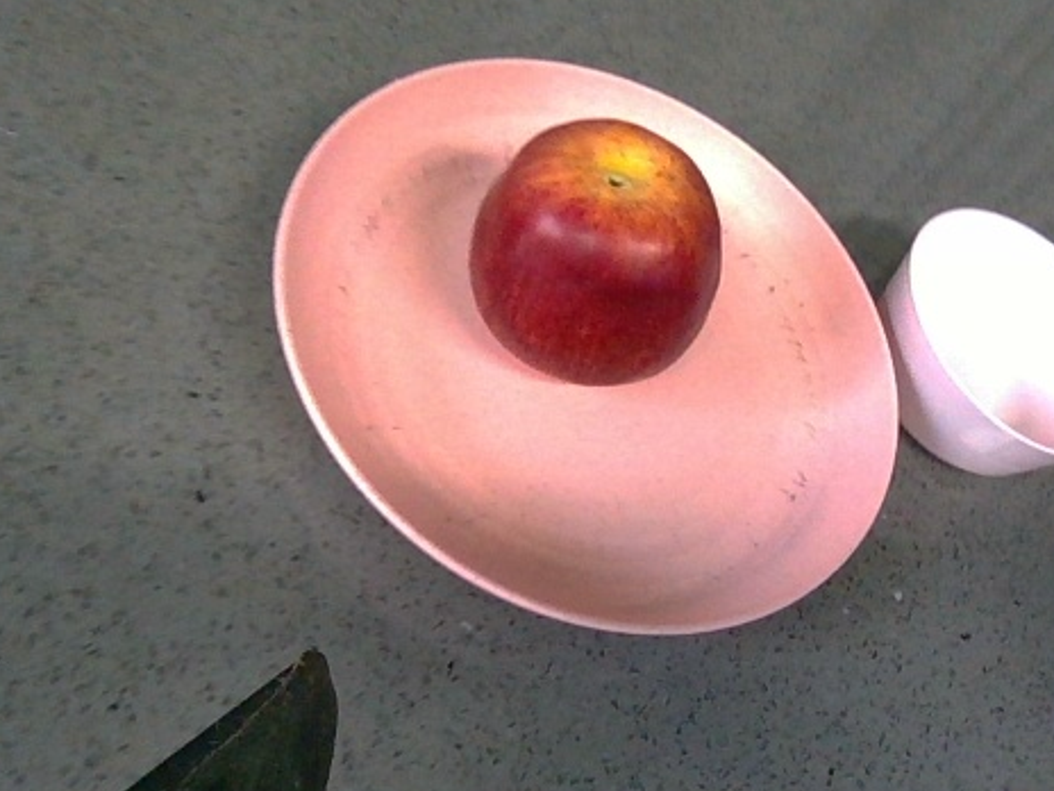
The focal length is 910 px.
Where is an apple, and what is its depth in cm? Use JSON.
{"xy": [598, 228], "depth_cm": 26.0}
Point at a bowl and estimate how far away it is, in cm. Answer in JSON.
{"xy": [1011, 353], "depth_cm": 41.1}
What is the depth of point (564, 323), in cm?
27.0
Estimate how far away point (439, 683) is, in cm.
25.5
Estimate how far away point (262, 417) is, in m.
0.27
